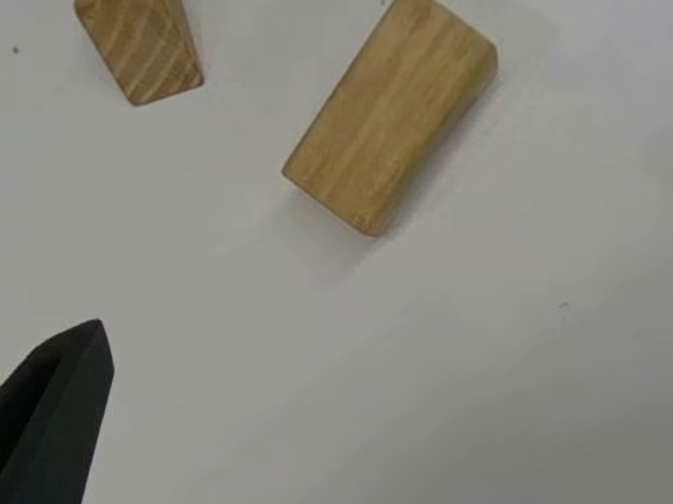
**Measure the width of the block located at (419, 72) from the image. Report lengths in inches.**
around 1.2 in

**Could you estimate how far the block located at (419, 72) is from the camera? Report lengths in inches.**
around 8.9 in

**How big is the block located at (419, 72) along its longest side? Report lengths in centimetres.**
around 5.9 cm

